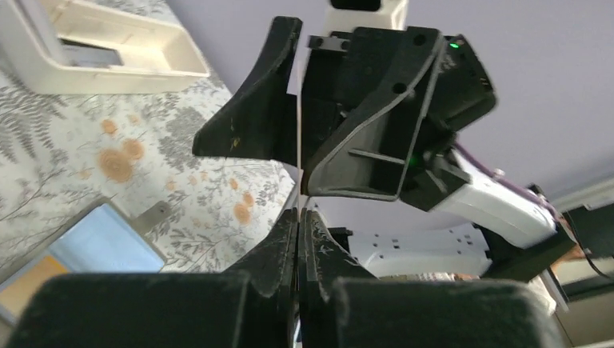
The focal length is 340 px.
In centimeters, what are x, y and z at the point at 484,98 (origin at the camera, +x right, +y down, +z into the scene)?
(14.4, -6.1, 27.7)

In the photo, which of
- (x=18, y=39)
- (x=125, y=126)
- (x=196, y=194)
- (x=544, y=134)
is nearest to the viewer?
(x=18, y=39)

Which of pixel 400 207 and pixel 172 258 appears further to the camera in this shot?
pixel 400 207

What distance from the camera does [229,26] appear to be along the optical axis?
27.64 inches

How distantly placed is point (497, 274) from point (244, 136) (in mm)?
418

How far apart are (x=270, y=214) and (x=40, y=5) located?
44.3 cm

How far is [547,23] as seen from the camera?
1.905ft

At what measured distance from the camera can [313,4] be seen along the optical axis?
2.138 ft

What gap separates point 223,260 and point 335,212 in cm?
40.1

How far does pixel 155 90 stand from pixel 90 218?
24.2 centimetres

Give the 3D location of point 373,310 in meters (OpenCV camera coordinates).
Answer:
(0.006, 0.012, 0.031)

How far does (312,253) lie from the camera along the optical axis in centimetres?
9.3

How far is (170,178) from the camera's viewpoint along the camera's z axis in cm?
47.9

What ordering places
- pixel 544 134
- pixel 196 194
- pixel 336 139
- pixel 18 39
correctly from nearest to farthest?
pixel 336 139 < pixel 18 39 < pixel 196 194 < pixel 544 134

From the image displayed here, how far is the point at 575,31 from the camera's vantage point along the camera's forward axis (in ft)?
1.898

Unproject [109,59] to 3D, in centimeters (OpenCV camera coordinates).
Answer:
(-27.0, -15.6, 46.4)

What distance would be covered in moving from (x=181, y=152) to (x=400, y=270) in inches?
14.43

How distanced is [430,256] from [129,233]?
1.238 feet

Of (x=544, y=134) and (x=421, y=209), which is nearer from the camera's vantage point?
(x=421, y=209)

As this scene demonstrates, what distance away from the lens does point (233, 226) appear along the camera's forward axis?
1.791 feet

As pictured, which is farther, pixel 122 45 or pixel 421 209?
pixel 122 45

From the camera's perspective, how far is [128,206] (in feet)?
1.321

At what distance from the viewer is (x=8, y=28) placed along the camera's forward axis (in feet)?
1.130
